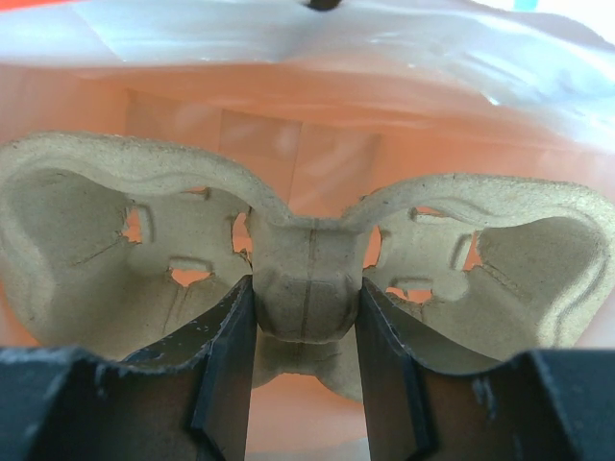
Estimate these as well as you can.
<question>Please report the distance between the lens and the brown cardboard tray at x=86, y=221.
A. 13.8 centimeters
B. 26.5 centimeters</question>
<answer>A.</answer>
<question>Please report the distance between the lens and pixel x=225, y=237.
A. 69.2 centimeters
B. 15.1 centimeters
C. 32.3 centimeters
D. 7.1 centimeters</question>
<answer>B.</answer>
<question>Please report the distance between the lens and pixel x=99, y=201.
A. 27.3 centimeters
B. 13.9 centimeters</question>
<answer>B.</answer>
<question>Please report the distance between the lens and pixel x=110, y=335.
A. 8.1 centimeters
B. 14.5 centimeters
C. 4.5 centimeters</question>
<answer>B.</answer>
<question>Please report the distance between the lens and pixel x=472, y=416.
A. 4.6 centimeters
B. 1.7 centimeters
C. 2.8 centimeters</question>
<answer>A.</answer>
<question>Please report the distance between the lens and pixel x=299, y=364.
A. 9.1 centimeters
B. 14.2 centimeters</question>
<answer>B.</answer>
